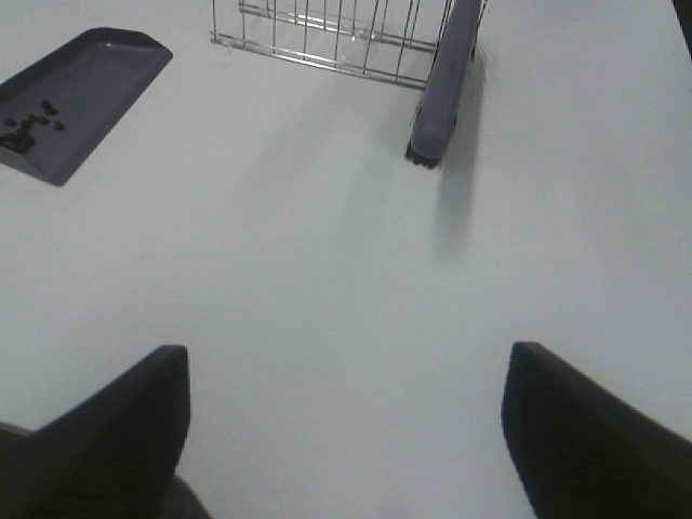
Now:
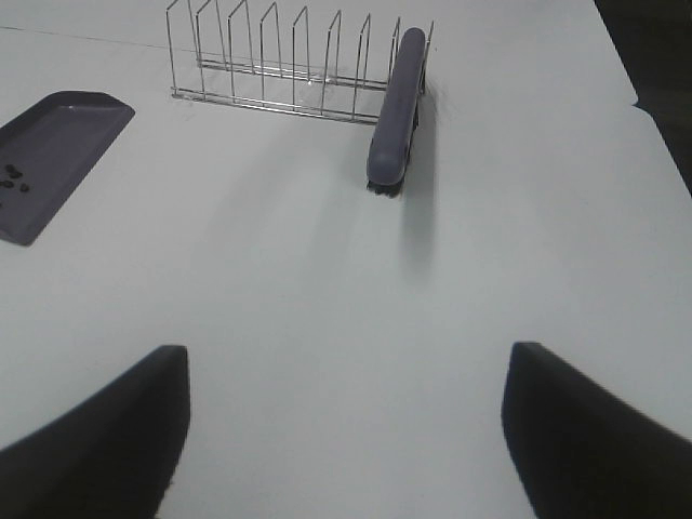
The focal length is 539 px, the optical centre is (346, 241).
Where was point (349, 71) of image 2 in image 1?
[396, 29]
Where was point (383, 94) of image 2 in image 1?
[430, 57]
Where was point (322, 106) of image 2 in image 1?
[365, 64]
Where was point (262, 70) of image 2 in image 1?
[305, 21]
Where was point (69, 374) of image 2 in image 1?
[95, 321]
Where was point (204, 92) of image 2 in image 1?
[245, 40]
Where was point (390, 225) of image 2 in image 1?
[426, 198]
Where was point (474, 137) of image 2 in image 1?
[521, 111]
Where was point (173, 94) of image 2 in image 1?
[212, 39]
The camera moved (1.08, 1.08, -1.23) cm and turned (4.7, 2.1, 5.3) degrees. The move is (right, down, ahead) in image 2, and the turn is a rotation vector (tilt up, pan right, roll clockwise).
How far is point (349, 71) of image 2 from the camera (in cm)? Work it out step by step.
Same point in image 1: (396, 29)
Lens distortion: small
Corrected for the turn = (396, 29) rotated by (-4.7, -2.1, -5.3) degrees = (358, 76)
Shift in x = 358 - 349 = 9 px, too small to triangulate
Depth: about 72.3 cm
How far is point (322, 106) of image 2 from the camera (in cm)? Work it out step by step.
Same point in image 1: (365, 64)
Lens distortion: small
Corrected for the turn = (365, 64) rotated by (-4.7, -2.1, -5.3) degrees = (331, 112)
Shift in x = 331 - 322 = 9 px, too small to triangulate
Depth: about 64.7 cm
